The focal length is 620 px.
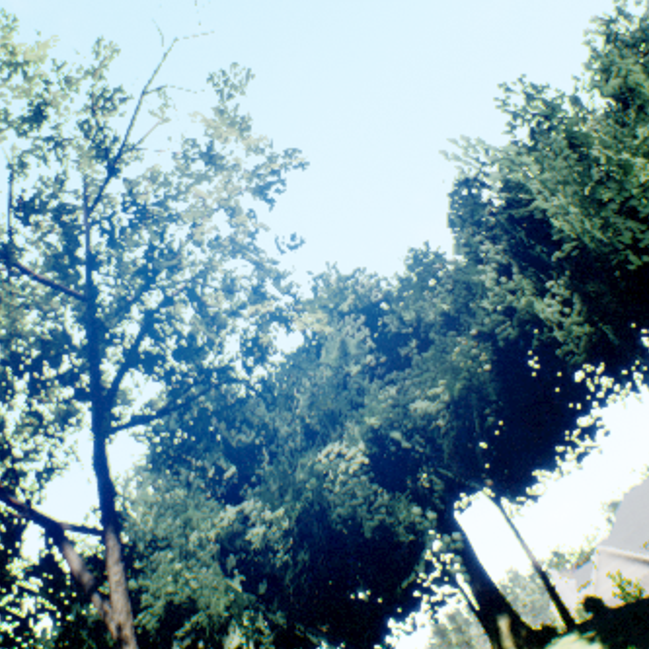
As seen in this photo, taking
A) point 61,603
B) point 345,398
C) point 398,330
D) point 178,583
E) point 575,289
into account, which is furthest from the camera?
point 398,330

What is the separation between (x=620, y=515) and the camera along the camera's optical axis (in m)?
82.3

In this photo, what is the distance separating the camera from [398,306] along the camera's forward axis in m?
50.3

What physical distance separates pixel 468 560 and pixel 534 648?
6305 mm

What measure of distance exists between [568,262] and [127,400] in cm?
2198

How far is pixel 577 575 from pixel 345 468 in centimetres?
5342

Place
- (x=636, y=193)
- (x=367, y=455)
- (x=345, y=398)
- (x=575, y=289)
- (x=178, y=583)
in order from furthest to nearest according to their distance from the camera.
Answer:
(x=345, y=398) → (x=367, y=455) → (x=178, y=583) → (x=575, y=289) → (x=636, y=193)

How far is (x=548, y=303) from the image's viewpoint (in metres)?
29.0

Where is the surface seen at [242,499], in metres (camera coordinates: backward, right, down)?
(-40.57, -5.14, 10.40)

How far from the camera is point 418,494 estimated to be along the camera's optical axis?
144 ft

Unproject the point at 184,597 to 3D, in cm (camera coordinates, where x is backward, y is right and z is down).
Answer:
(-3288, -695, 1295)

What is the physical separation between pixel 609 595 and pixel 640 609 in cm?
3068

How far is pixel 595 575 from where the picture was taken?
235 feet

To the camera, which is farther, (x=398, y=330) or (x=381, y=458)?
(x=398, y=330)

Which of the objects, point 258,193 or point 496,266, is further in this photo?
point 496,266

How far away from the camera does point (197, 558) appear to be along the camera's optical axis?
1392 inches

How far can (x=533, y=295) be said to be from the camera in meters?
31.2

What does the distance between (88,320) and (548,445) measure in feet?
120

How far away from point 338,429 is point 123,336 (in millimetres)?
21283

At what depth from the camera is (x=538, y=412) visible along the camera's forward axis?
46.2 m

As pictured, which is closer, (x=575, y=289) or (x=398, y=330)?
(x=575, y=289)

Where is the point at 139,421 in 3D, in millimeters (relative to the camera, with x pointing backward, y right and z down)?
(-18598, -5405, 2692)

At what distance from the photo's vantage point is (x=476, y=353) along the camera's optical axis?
130ft
